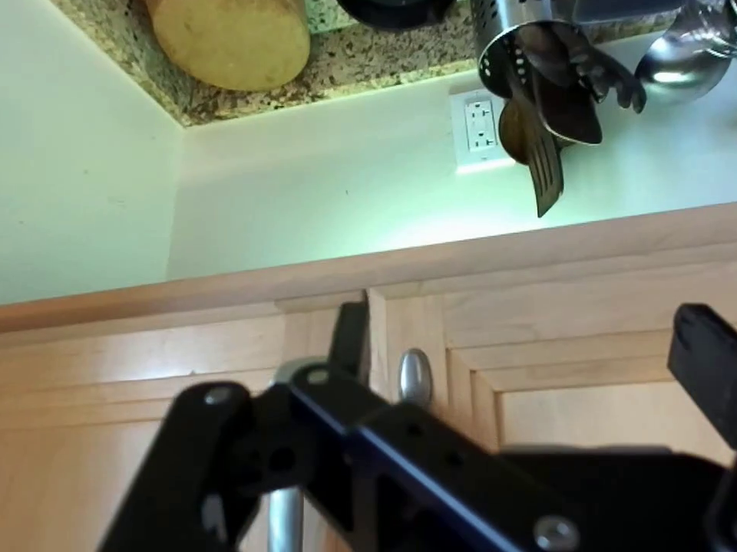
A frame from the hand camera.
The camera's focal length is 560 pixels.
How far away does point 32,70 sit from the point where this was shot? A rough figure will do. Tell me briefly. 0.60 metres.
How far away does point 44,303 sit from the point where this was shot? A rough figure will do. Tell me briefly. 0.37 metres.
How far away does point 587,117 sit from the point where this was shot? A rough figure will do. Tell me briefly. 0.52 metres.
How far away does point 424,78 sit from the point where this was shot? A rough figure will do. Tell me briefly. 0.73 metres.
